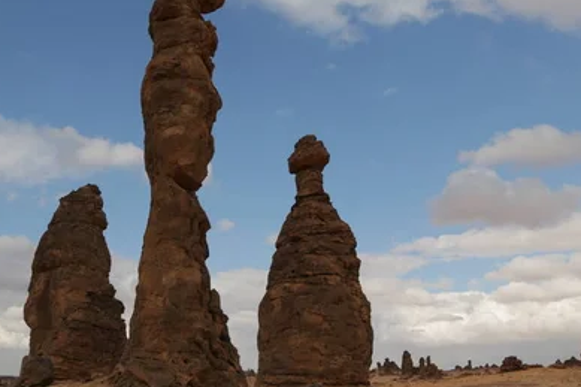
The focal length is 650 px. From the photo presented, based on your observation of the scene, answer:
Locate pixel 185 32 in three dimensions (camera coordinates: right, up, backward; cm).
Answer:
(-245, 378, -1510)

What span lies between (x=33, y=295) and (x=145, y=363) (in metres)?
12.6

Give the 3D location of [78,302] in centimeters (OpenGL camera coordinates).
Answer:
(-749, -384, -2312)

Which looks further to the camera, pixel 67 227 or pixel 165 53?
pixel 67 227

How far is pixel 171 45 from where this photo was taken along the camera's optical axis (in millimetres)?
15121

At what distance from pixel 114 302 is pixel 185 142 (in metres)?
9.27

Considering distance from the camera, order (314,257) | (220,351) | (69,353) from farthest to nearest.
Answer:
1. (314,257)
2. (69,353)
3. (220,351)

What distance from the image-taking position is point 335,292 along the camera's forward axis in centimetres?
2282

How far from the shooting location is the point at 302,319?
22.6 meters

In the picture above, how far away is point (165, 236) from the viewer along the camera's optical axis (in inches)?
548

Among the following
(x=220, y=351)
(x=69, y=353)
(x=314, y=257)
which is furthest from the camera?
(x=314, y=257)

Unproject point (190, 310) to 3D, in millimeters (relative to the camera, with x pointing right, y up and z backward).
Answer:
(-2051, -2374, -13423)

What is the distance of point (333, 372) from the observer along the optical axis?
22.1 m

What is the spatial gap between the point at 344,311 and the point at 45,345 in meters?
9.73

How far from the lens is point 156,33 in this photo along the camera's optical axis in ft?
50.6

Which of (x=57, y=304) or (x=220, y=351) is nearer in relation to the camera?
(x=220, y=351)

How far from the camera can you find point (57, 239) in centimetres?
2396

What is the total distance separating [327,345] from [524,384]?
15490 millimetres

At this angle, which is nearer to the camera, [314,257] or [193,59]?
[193,59]

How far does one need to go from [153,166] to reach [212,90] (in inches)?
90.1

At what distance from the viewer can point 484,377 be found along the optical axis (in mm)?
40609

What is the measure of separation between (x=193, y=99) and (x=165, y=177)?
186 centimetres

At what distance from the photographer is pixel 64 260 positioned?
2369 cm
